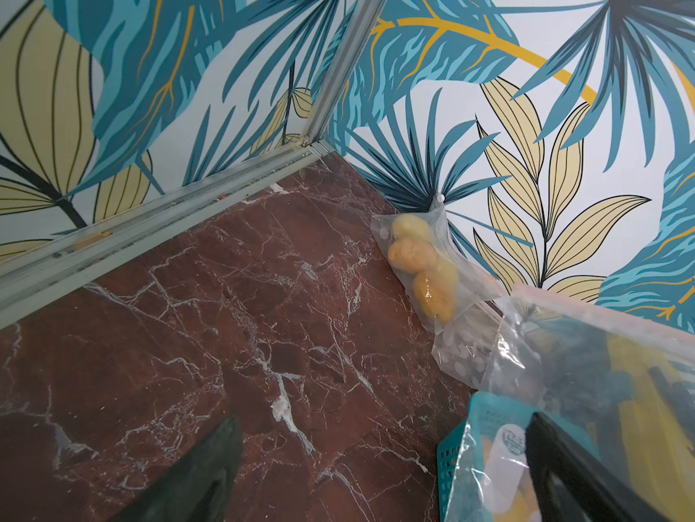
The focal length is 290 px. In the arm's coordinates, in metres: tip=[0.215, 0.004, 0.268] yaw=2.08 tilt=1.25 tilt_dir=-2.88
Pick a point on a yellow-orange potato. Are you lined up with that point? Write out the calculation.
Yellow-orange potato: at (412, 254)
Where the gripper would land, going straight down: (208, 486)
Offset right in the picture ≈ 0.214 m
Offset up in the picture ≈ 0.322 m
Picture right, in the arm's axes = (cos(yaw), sin(yaw)) = (cos(2.08), sin(2.08)) = (-0.487, 0.873)
Picture up, in the arm's axes = (-sin(yaw), cos(yaw)) = (-0.873, -0.487)
Move = offset right × picture right + offset up × picture up = 0.214 × (-0.487, 0.873) + 0.322 × (-0.873, -0.487) = (-0.385, 0.030) m
Goal = tip + move = (0.215, 0.004) + (-0.385, 0.030) = (-0.170, 0.034) m
Distance to move = √((-0.385)² + 0.030²) = 0.386 m
Lined up (within 0.02 m)? 0.386 ≥ 0.02, so no
